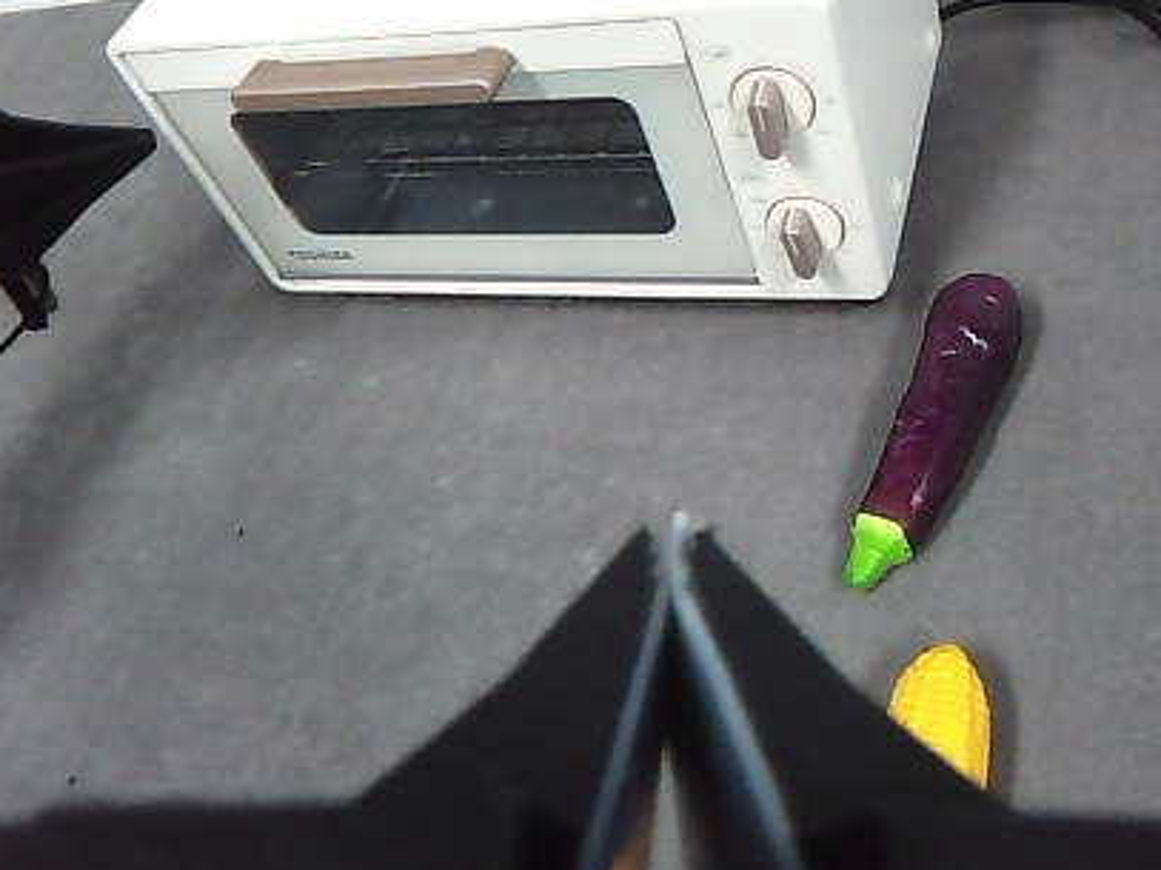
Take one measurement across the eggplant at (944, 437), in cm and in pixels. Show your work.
True size ≈ 3.8 cm
Edges: (893, 420), (974, 448)
Size in pixels = √((974 - 893)² + (448 - 420)²) = 86 px
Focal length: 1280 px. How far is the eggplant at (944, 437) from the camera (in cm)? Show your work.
Depth = focal length · true size / size in pixels = 1280 · 3.8 / 86 = 56.6 cm
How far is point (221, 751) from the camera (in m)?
0.577
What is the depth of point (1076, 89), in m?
0.732
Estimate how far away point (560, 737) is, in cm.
8.7
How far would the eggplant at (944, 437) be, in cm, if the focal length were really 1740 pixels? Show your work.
Depth = focal length · true size / size in pixels = 1740 · 3.8 / 86 = 76.9 cm
